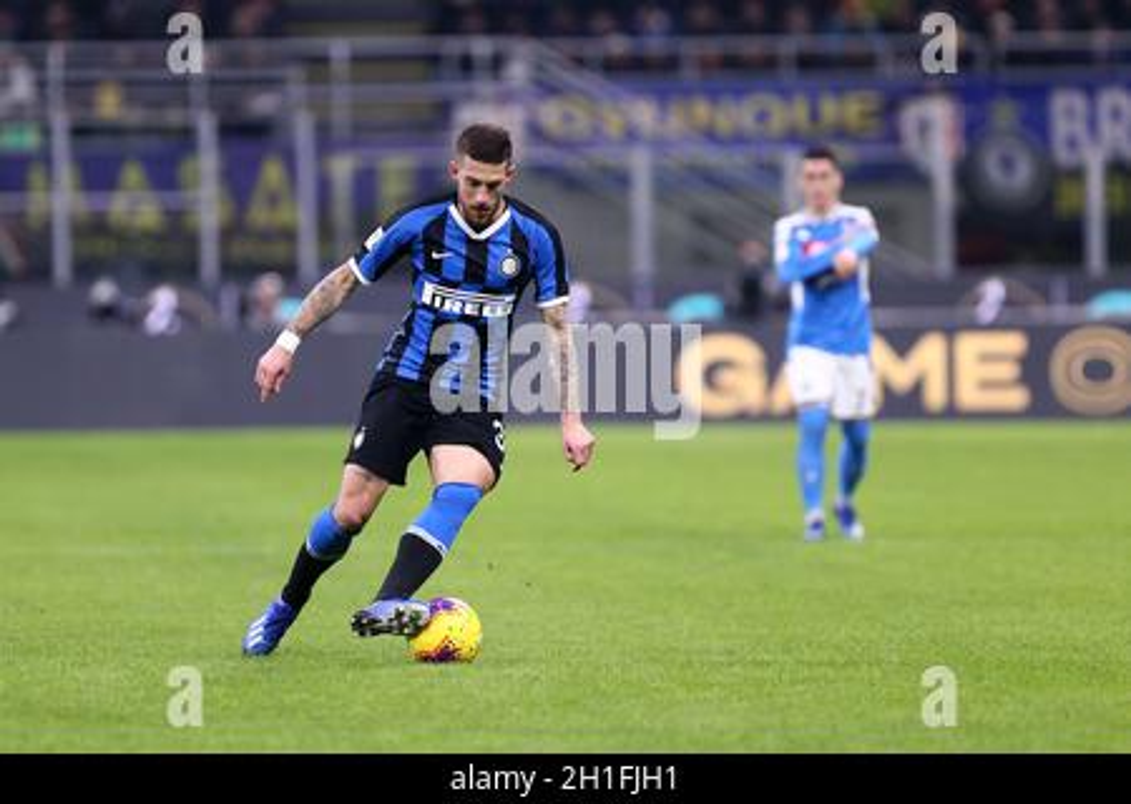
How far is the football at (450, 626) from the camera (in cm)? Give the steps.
Edges: (408, 641), (482, 641)
Physical size ~ 27.1 cm
Apparent size = 482 - 408 = 74 px
Focal length ~ 2580 px
Depth = focal length * physical size / apparent size = 2580 * 27.1 / 74 = 944.8 cm
